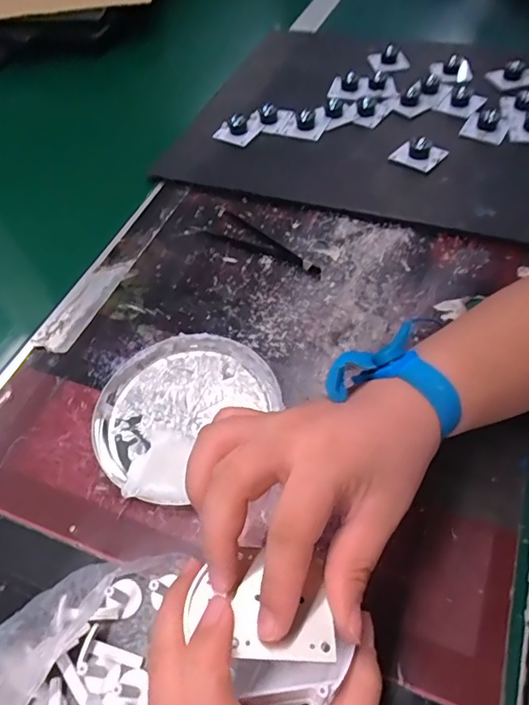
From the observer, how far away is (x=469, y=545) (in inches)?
11.51

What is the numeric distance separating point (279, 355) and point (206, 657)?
9.60 inches

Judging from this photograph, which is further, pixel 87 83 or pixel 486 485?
pixel 87 83

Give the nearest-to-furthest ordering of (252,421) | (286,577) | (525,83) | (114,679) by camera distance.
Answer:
(286,577)
(252,421)
(114,679)
(525,83)

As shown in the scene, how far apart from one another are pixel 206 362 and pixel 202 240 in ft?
0.452

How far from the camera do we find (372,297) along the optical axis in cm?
41.0

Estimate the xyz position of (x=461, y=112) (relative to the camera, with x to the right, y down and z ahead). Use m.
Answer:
(0.218, -0.265, 0.556)

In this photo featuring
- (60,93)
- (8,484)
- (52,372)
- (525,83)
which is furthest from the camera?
(60,93)

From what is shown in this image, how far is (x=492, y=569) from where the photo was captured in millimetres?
284

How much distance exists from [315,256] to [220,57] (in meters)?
0.527

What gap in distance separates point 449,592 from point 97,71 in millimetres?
807

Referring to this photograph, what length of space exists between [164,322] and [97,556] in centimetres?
18.4

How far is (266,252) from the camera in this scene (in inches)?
17.57

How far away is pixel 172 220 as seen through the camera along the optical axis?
19.33 inches

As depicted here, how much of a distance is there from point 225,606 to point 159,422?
195mm

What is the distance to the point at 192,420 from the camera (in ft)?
1.166

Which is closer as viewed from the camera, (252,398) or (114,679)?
(114,679)

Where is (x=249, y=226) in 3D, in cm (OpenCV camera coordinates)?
(-1.4, -11.8, 46.8)

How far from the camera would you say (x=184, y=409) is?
1.185ft

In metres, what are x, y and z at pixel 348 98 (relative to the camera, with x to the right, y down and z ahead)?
(0.098, -0.296, 0.586)

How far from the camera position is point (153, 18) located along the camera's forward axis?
78.3 cm

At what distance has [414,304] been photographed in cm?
40.2

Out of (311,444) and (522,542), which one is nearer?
(311,444)
